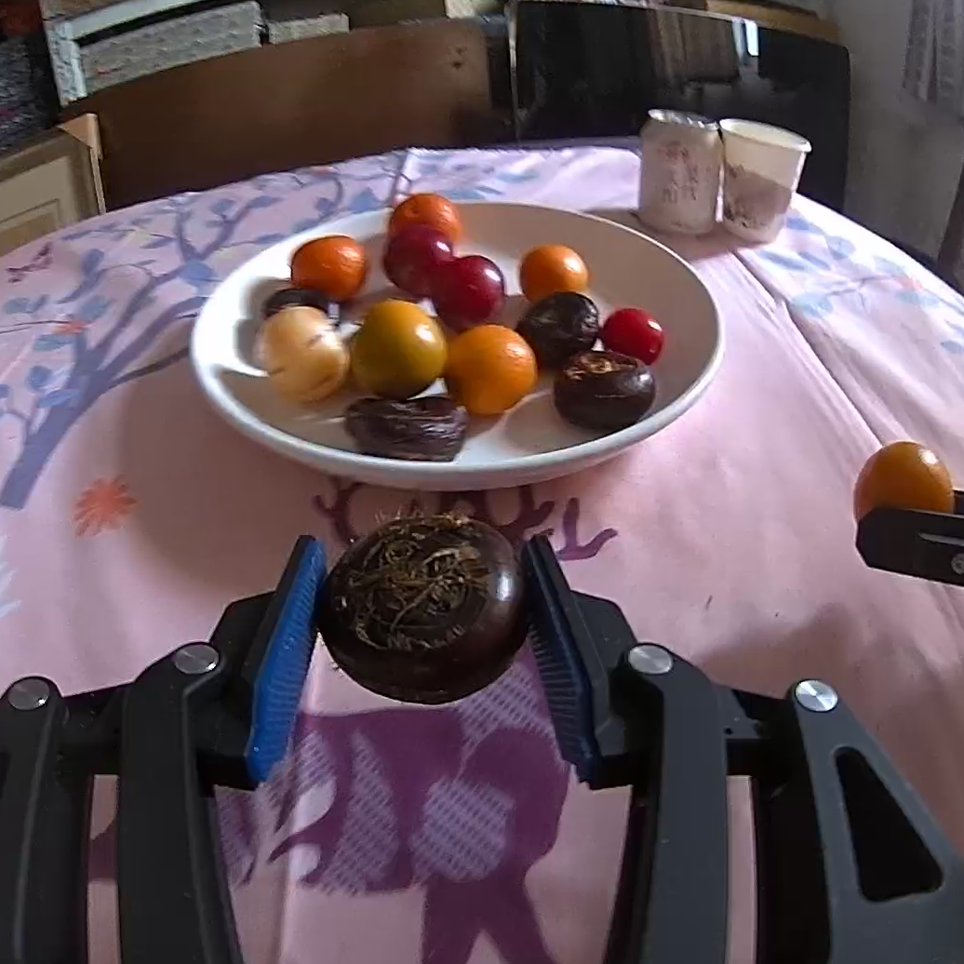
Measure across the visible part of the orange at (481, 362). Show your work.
True span ≈ 3.5 cm
Edge pixels: (456, 337), (519, 399)
Span in the image = √((519 - 456)² + (399 - 337)²) = 88 px
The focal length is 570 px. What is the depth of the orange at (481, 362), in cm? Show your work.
Distance from the camera = focal length × true span / span in the image = 570 × 3.5 / 88 = 22.7 cm
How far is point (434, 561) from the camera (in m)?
0.11
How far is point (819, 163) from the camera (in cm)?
111.9
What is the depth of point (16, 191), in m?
0.91
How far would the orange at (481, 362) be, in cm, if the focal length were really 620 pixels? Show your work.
Distance from the camera = focal length × true span / span in the image = 620 × 3.5 / 88 = 24.7 cm
